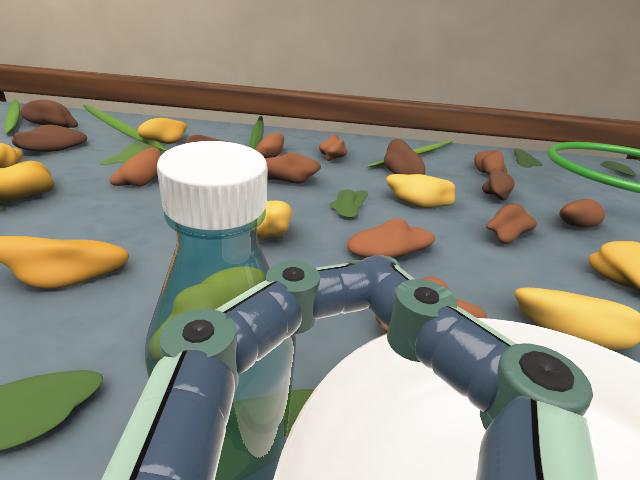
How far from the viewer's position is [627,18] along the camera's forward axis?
2043 mm

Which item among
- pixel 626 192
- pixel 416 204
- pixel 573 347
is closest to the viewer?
pixel 573 347

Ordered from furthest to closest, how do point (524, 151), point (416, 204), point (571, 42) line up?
1. point (571, 42)
2. point (524, 151)
3. point (416, 204)

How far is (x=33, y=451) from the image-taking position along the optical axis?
0.762 ft

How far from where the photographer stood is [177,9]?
215.1 centimetres

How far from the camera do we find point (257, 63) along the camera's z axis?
2256mm

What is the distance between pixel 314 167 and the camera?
24.65 inches

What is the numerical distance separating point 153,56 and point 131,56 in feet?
0.43

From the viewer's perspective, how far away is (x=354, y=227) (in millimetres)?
519

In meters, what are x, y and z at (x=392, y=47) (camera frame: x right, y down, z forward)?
(0.397, -1.054, 2.174)

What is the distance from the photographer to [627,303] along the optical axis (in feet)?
1.35

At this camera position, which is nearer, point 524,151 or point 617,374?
point 617,374

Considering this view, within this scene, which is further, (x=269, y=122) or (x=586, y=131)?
(x=269, y=122)

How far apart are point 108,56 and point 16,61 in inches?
22.30

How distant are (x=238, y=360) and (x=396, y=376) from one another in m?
0.21

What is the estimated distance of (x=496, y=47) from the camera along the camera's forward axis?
2.14 m

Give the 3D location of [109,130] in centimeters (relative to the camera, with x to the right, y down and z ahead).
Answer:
(-43.8, -22.8, 82.6)

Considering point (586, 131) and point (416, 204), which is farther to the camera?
point (586, 131)

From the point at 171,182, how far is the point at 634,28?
9.145ft

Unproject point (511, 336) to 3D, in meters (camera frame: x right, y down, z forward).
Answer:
(0.128, 0.064, 0.265)

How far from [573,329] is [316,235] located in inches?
11.06

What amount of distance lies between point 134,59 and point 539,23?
7.315ft

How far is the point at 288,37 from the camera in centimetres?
218.3
